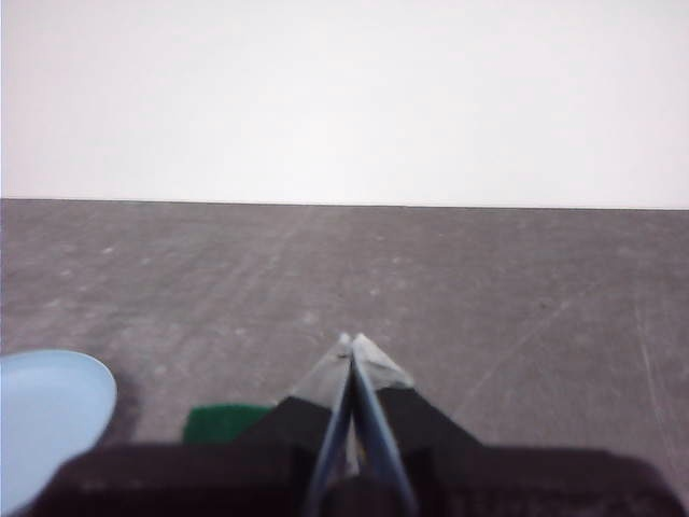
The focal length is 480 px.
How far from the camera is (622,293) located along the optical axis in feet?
1.771

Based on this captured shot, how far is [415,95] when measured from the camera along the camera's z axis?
73.9 centimetres

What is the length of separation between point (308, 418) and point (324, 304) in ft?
1.546

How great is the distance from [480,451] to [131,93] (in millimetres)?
910

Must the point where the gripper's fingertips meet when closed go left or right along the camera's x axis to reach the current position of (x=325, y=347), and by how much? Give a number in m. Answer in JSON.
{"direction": "left", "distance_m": 0.027}

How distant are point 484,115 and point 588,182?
189 millimetres

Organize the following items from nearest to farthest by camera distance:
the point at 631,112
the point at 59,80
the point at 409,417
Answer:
the point at 409,417, the point at 631,112, the point at 59,80

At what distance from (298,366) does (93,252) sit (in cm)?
43.3

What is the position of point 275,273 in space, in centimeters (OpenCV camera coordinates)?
(-10.2, 2.1, 63.1)

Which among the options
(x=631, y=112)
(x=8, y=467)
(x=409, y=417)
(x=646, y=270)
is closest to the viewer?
(x=409, y=417)

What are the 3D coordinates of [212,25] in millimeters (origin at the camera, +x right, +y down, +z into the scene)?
(-216, -357, 751)

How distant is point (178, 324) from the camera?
0.538 meters

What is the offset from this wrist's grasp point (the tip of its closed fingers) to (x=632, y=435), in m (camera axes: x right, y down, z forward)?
(0.211, 0.109, 0.234)

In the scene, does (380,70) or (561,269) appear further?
(380,70)

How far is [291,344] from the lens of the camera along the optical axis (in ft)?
1.620

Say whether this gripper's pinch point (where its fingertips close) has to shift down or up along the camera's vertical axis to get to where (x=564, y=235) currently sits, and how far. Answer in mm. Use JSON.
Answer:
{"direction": "up", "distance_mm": 56}

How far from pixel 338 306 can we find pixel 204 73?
1.571ft

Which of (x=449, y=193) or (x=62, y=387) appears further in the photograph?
(x=449, y=193)

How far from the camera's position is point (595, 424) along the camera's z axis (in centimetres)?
38.0

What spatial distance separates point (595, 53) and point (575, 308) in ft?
1.252

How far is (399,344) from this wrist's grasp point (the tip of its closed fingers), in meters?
0.358

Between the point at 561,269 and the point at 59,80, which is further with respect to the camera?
the point at 59,80

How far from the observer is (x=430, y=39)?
0.703 metres

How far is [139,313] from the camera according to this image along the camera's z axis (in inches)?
22.08

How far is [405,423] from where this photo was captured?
86mm

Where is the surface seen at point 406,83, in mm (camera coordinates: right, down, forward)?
(80, -262, 733)

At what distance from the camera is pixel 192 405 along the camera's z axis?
0.425 m
